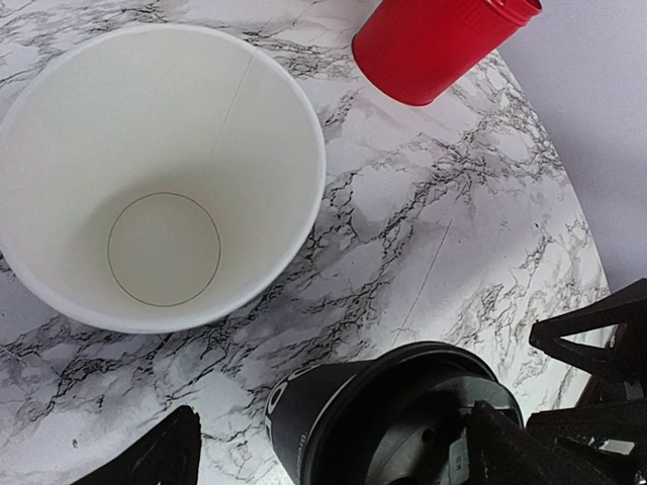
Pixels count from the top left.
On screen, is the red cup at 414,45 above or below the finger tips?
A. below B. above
B. above
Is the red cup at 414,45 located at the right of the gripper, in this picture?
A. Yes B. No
A. Yes
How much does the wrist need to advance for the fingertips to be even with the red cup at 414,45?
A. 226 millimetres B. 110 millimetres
A. 226 millimetres
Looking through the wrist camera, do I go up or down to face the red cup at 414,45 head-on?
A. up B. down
A. up
